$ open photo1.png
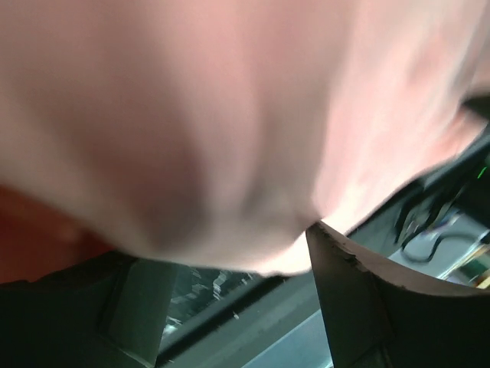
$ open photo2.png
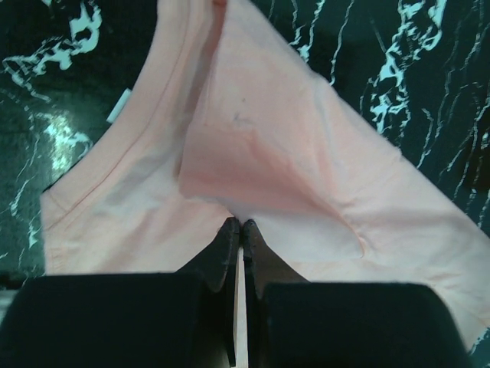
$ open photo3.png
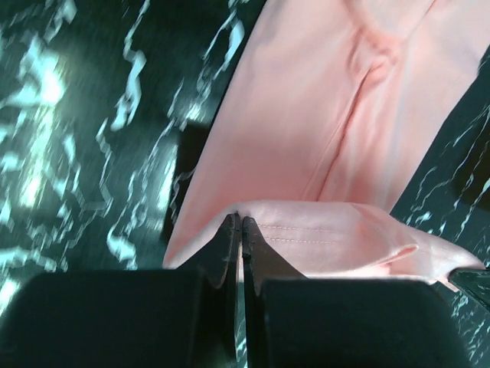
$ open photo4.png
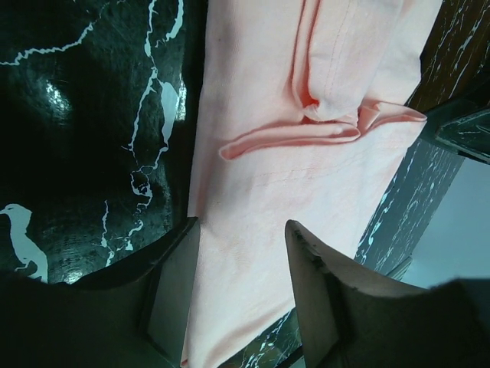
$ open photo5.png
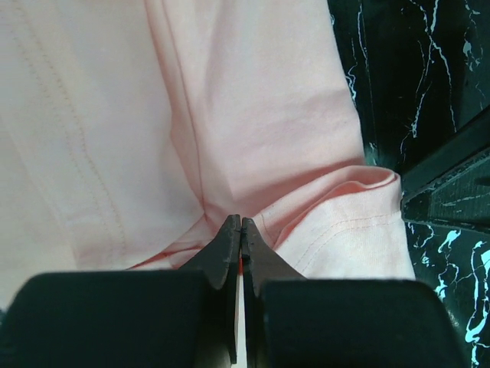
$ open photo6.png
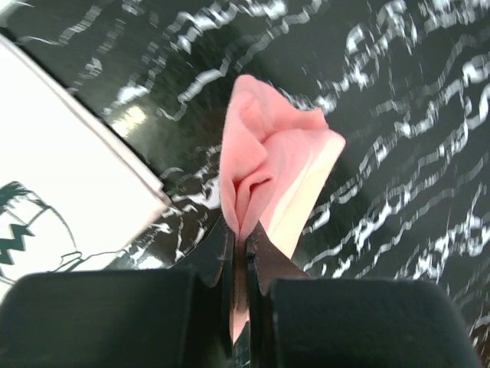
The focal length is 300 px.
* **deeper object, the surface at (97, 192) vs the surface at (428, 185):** surface at (428, 185)
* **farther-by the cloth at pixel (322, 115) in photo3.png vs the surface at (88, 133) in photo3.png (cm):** 3.5
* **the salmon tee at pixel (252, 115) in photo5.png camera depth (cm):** 15.3
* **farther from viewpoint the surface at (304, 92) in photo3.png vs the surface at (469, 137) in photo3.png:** surface at (469, 137) in photo3.png
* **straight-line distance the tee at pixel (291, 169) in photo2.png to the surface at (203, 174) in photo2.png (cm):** 7.5
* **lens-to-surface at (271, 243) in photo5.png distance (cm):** 16.1
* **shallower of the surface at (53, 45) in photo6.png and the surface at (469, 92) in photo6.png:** surface at (53, 45) in photo6.png
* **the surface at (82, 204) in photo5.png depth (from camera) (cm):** 14.2
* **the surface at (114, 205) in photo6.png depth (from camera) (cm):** 27.9
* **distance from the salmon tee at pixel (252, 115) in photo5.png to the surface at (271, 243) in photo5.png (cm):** 6.8
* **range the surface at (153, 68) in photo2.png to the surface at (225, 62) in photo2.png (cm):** 4.9
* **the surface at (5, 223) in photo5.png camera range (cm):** 14.3
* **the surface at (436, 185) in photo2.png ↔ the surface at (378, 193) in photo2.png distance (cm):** 9.4
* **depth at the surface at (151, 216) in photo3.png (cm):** 25.1
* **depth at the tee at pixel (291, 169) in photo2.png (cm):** 25.5
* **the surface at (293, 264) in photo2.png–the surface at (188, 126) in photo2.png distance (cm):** 17.7
